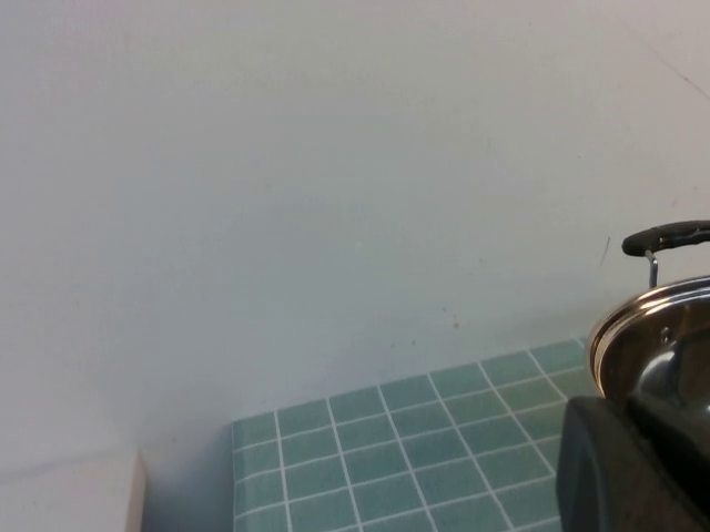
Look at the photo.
depth of point (57, 67) ... 487 millimeters.
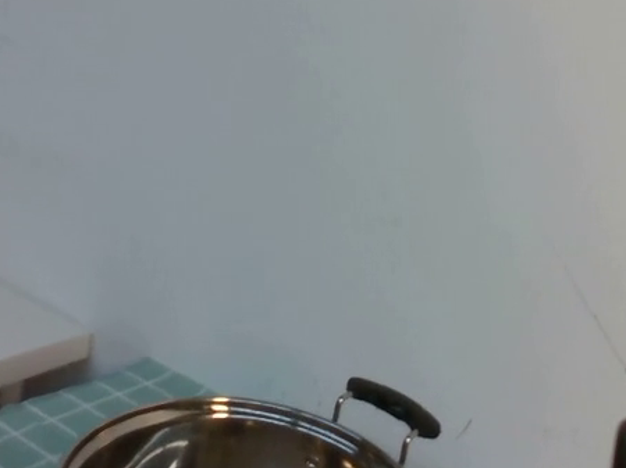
depth of point (486, 282) ... 709 millimeters.
